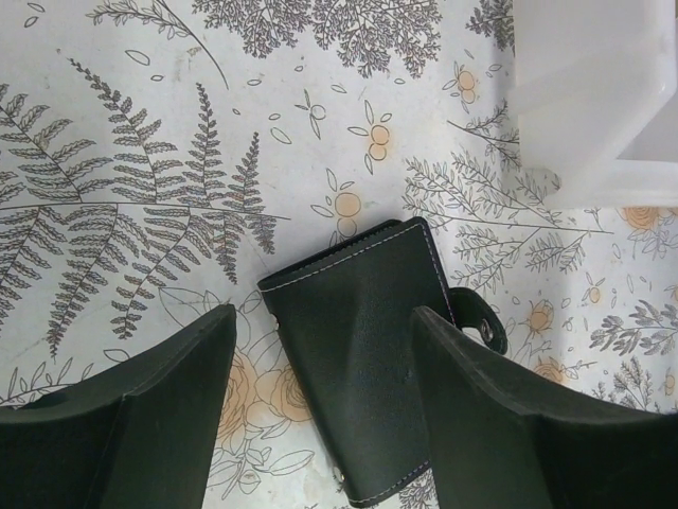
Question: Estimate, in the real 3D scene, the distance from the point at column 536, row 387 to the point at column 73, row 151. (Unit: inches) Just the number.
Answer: 6.3

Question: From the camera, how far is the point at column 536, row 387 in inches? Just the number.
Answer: 3.3

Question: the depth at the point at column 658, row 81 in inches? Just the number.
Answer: 6.8

